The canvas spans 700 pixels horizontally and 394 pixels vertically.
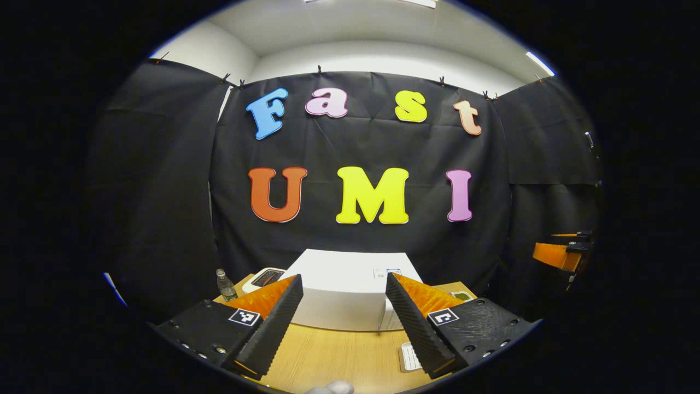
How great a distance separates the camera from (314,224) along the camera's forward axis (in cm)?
78.1

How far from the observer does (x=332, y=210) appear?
78.6cm

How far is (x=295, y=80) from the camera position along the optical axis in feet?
2.502

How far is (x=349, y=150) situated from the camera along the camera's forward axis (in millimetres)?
787

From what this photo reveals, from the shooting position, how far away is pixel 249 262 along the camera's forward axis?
776 mm

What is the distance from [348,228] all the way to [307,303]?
45.4cm

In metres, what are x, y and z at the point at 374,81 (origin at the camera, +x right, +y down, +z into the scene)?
(0.148, -0.765, 0.767)

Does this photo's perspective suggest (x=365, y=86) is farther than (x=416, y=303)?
Yes

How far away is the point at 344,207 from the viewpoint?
2.587 ft

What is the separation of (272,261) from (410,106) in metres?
1.167

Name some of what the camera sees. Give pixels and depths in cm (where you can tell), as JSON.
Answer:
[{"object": "white appliance", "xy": [263, 278], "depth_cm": 50.5}, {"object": "white microwave oven", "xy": [350, 290], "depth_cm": 36.9}, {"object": "white ridged tray", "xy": [409, 357]}, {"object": "wooden table", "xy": [339, 356]}, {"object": "small clear bottle", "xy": [225, 284]}]

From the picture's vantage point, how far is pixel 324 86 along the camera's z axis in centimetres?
77.2

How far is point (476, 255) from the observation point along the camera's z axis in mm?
747

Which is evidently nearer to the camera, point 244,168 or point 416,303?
point 416,303

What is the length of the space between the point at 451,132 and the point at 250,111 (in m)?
1.130

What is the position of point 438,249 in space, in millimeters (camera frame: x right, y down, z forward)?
(461, 288, 777)

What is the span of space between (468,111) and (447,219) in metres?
0.762
